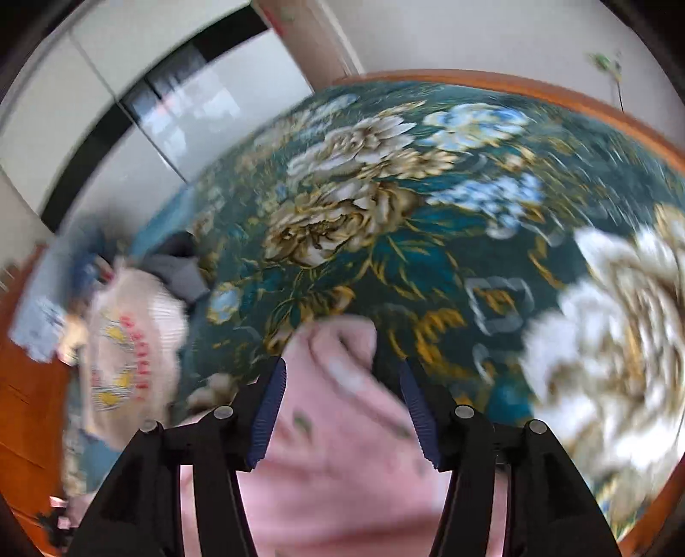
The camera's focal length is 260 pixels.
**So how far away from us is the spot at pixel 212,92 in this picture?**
112.7cm.

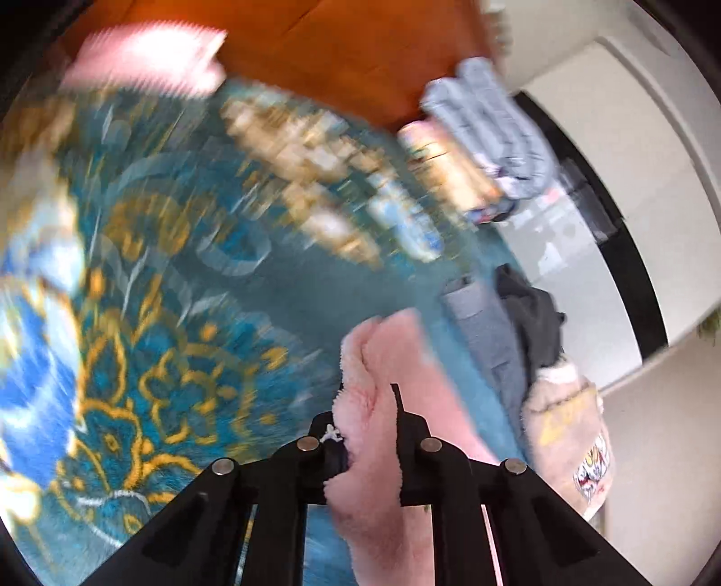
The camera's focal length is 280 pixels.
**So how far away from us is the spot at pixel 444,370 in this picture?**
28.7cm.

